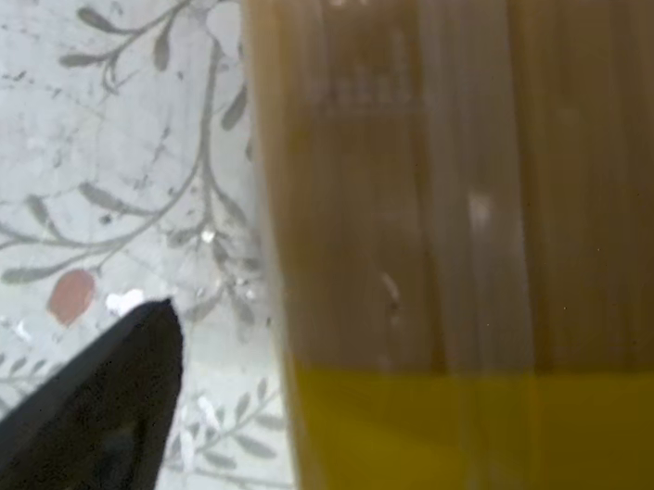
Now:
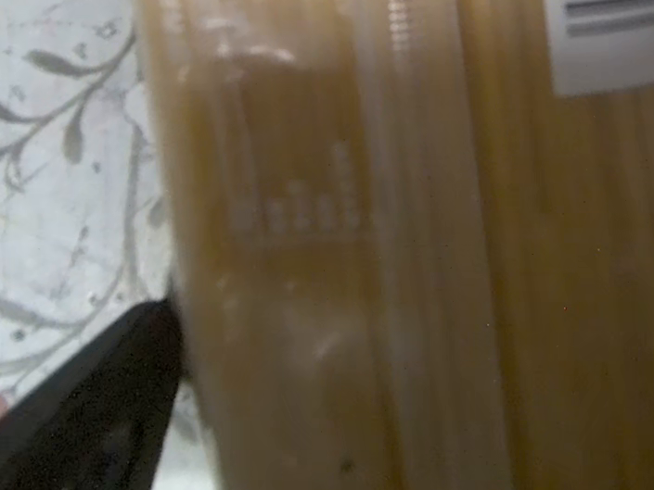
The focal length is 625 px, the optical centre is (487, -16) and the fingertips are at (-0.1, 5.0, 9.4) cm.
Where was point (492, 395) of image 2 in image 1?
[518, 248]
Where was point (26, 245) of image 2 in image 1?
[117, 140]
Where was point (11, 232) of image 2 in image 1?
[105, 128]
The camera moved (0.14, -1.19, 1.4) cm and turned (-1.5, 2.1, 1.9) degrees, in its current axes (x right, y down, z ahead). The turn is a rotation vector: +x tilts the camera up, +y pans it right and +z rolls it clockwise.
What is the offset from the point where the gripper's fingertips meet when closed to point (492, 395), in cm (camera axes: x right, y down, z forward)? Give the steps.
Match in image 1: (518, 248)
Lens distortion: small
Corrected for the turn = (518, 248) rotated by (1.5, -2.1, -1.9) degrees = (503, 228)
Disparity in y = 228 - 395 = -167 px
Pixels from centre = 228 - (-16) = 244 px
Depth = (focal length · move down - pixels from centre · move ahead) / disparity = (625 · (-1.19) - 244 · 1.4) / (-167) = (-743.75 - 341.6) / (-167) = -1085.35 / (-167) = 6.5 cm
Right of the camera ≈ 0.1 cm
Down from the camera ≈ 4.0 cm
From the fingertips = (right, down, depth) - fingertips = (0.1, 4.0, 6.5) - (-0.1, 5.0, 9.4) = (0.2, -1.0, -2.9) cm
Between the fingers? no
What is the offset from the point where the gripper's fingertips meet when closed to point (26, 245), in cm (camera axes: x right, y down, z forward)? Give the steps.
Match in image 1: (117, 140)
Lens distortion: small
Corrected for the turn = (117, 140) rotated by (1.5, -2.1, -1.9) degrees = (93, 139)
Disparity in y = 139 - 245 = -106 px
Pixels from centre = 139 - (-16) = 155 px
Depth = (focal length · move down - pixels from centre · move ahead) / disparity = (625 · (-1.19) - 155 · 1.4) / (-106) = (-743.75 - 217) / (-106) = -960.75 / (-106) = 9.1 cm
Right of the camera ≈ -6.7 cm
Down from the camera ≈ 3.6 cm
From the fingertips = (right, down, depth) - fingertips = (-6.7, 3.6, 9.1) - (-0.1, 5.0, 9.4) = (-6.6, -1.4, -0.3) cm
Between the fingers? no
